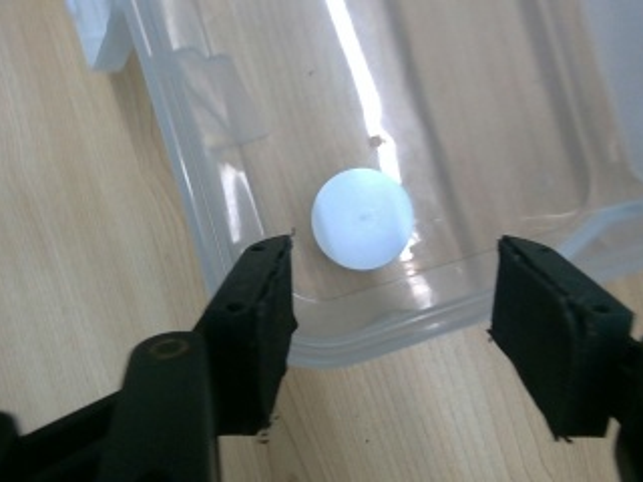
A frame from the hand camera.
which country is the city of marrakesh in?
marrakesh is in morocco.
Check whether the distance from the camera to pixel (563, 360) is below 9 cm. True or false?
True
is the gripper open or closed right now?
the gripper is open.
Depth estimate for the white round cap at (362, 217), please. I need it in centimetres.
16.8 cm
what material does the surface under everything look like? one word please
wood
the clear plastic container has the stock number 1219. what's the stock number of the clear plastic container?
it's 1219
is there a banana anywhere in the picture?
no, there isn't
